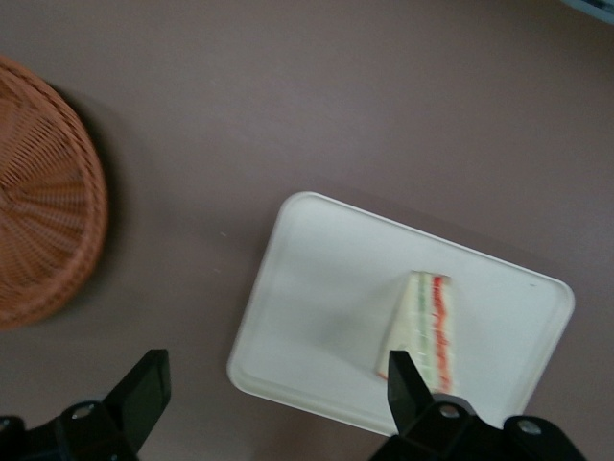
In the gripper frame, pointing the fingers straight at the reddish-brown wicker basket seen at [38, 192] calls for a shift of 294 millimeters left and 57 millimeters up.
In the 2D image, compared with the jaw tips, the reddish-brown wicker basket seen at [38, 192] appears higher.
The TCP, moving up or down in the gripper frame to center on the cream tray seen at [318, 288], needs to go 61 millimeters down.
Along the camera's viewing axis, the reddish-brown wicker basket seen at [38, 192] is 420 millimeters out.
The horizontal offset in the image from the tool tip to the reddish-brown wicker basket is 294 millimeters left.
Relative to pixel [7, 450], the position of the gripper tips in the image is higher.
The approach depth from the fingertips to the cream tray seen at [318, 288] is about 286 millimeters.
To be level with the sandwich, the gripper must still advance 234 millimeters.
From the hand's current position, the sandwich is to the right.
